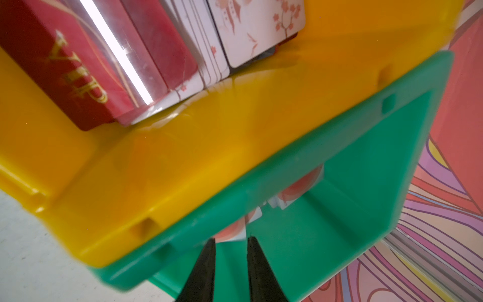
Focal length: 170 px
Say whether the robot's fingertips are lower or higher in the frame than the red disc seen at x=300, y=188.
In the frame, the robot's fingertips appear lower than the red disc seen at x=300, y=188.
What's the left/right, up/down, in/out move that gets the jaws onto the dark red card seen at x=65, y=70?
Roughly 7.3 cm left, 8.4 cm up and 2.2 cm forward.
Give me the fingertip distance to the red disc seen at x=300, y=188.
Approximately 9.1 cm.
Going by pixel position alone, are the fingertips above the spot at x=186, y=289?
Yes.
